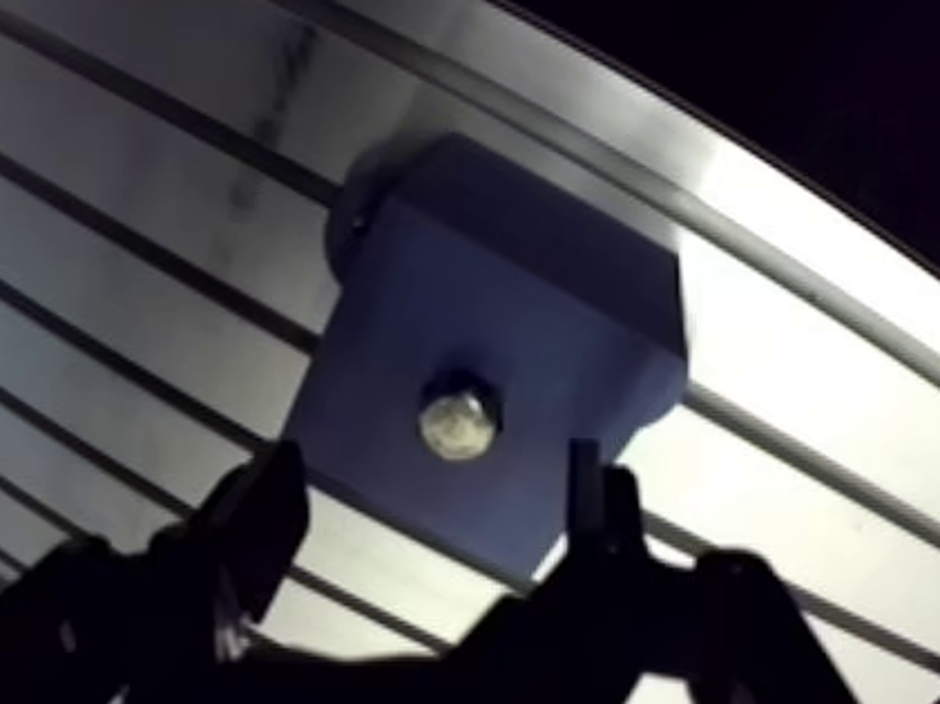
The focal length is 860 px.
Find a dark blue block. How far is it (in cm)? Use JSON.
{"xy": [507, 289], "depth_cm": 18.4}
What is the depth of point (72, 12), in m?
0.223
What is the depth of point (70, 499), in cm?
31.8
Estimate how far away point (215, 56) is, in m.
0.230
